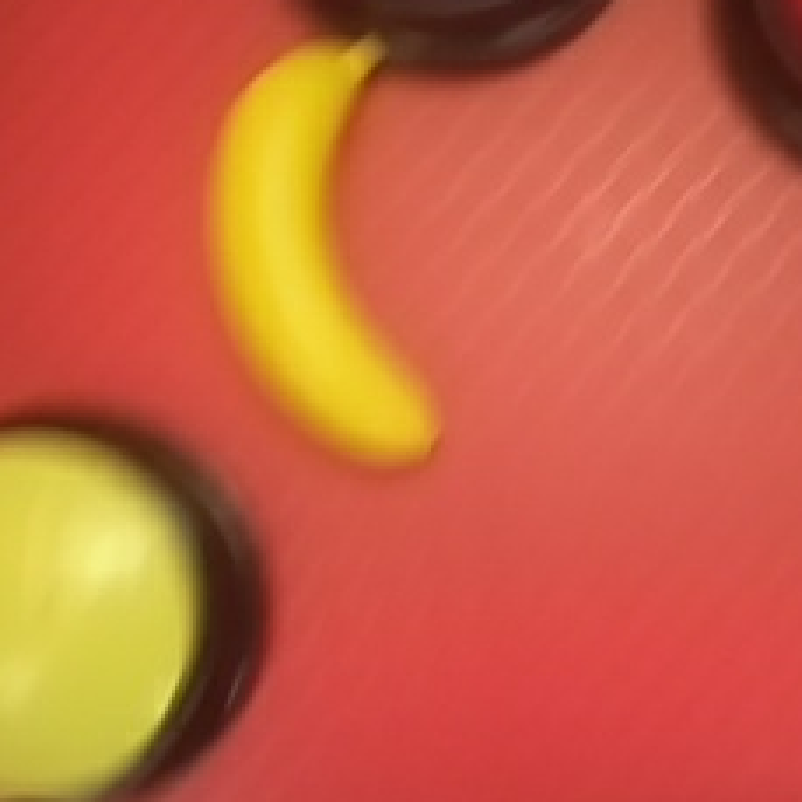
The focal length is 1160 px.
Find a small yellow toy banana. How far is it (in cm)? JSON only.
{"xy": [337, 379], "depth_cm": 24.3}
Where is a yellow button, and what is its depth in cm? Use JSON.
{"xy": [26, 583], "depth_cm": 21.5}
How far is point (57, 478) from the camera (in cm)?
21.8
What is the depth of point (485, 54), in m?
0.251
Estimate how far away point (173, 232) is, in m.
0.257
